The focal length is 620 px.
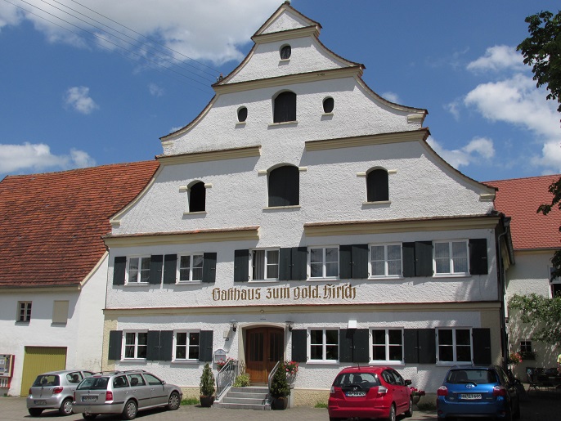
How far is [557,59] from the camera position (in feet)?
52.9

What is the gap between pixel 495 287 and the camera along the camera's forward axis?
2014cm

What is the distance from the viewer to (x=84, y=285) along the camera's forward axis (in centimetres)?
2650

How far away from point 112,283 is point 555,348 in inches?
802

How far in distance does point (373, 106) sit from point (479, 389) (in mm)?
11383

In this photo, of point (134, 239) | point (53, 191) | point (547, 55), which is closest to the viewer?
point (547, 55)

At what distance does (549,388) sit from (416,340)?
32.3 ft

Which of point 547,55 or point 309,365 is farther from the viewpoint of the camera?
point 309,365

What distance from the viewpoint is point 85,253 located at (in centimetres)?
2770

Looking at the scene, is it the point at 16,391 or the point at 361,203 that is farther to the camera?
the point at 16,391

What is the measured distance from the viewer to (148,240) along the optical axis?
2539 cm

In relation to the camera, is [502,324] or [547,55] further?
[502,324]

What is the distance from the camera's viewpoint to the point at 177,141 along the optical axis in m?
26.0

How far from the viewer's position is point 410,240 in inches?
848

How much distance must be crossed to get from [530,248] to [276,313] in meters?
14.6

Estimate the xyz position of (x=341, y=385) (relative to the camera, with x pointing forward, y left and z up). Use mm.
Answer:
(16422, -1604, -4607)

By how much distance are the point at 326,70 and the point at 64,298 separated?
14.6 meters

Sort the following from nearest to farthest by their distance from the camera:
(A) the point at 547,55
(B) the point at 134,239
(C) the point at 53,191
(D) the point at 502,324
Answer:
(A) the point at 547,55
(D) the point at 502,324
(B) the point at 134,239
(C) the point at 53,191

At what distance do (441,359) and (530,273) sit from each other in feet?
41.2

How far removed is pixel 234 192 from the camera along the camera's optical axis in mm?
24500

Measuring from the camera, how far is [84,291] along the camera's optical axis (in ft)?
86.9

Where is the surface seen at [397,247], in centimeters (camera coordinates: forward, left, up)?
(2180, -407, -129)

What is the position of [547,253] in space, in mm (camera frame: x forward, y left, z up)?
(30453, -13034, -2116)
